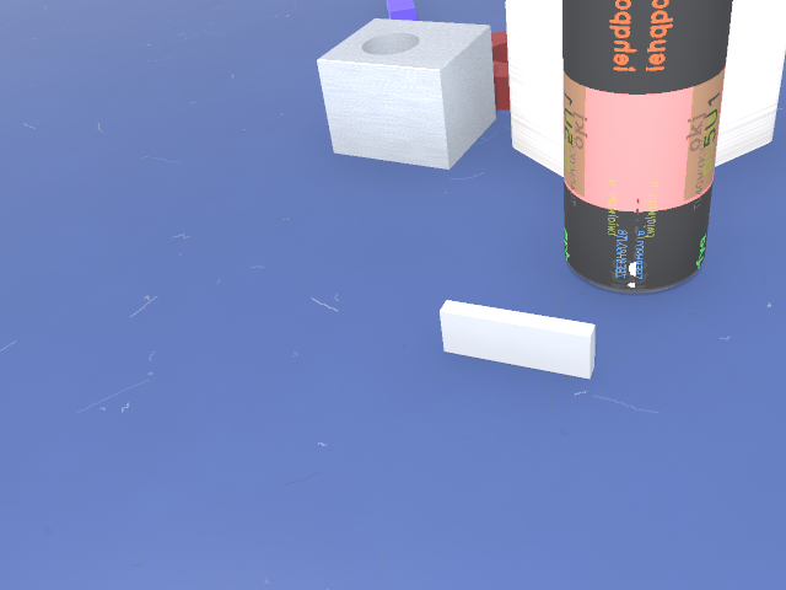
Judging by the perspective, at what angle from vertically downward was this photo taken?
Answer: Roughly 54 deg.
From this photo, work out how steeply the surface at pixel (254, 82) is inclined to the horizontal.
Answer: Roughly 0 deg.
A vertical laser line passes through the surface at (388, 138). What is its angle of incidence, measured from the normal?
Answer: Roughly 90 deg.
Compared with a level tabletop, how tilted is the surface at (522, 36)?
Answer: Roughly 90 deg.
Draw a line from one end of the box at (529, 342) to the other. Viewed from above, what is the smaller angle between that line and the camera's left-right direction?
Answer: Roughly 24 deg.
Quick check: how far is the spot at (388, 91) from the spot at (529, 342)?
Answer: Roughly 0.171 meters.
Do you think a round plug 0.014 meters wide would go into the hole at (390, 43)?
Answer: Yes.
